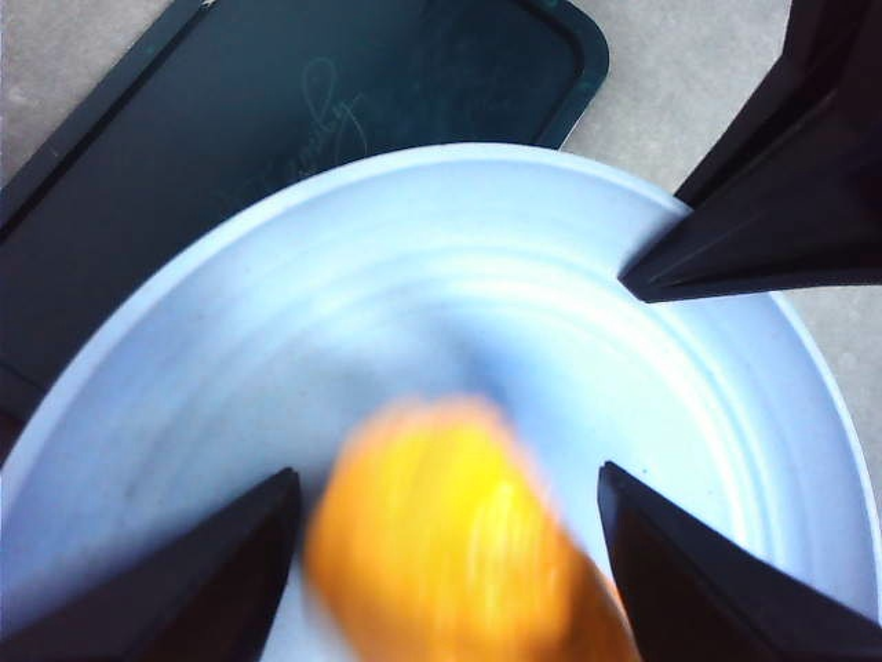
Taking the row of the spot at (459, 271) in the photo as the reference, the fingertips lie below it.
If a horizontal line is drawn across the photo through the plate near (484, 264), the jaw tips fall below it.
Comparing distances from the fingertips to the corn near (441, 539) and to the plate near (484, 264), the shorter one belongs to the corn.
